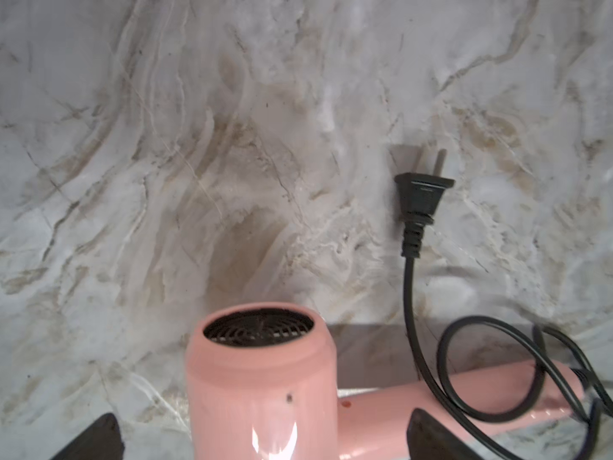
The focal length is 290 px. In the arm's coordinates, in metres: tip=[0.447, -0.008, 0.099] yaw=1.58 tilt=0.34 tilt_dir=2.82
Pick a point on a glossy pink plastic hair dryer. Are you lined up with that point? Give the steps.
Glossy pink plastic hair dryer: pixel (258, 373)
Where the gripper would land: (260, 398)
Error right in the picture ≈ -0.001 m
Error up in the picture ≈ 0.008 m
Picture right, in the arm's axes = (cos(yaw), sin(yaw)) = (cos(1.58), sin(1.58)) = (-0.009, 1.000)
Picture up, in the arm's axes = (-sin(yaw), cos(yaw)) = (-1.000, -0.009)
Move = error right × picture right + error up × picture up = -0.001 × (-0.009, 1.000) + 0.008 × (-1.000, -0.009) = (-0.008, -0.001) m
Goal = tip + move = (0.447, -0.008) + (-0.008, -0.001) = (0.439, -0.009) m
Distance to move = √((-0.008)² + (-0.001)²) = 0.008 m
Lined up (within 0.02 m)? 0.008 < 0.02, so yes
